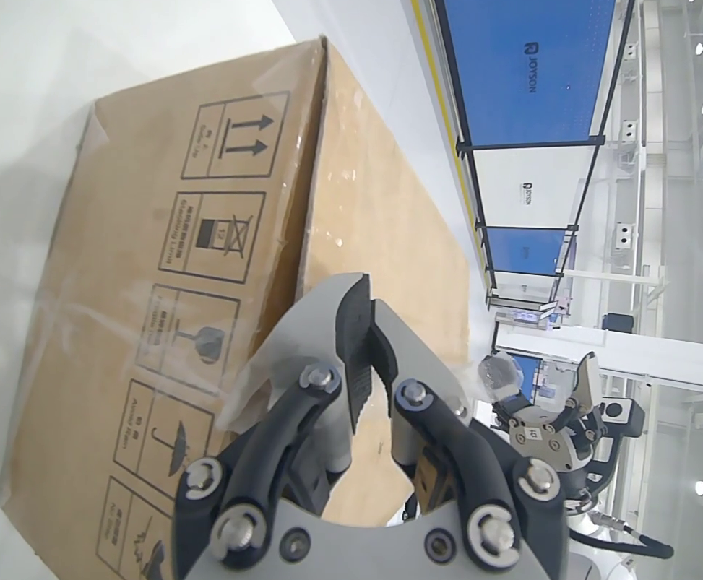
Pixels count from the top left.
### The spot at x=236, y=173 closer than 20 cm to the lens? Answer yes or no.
yes

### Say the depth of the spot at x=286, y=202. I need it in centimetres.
12.0

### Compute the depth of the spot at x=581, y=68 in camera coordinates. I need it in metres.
2.093

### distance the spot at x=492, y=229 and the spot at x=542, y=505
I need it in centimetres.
445.4

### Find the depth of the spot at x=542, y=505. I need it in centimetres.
6.2

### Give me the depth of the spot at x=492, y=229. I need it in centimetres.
411.8

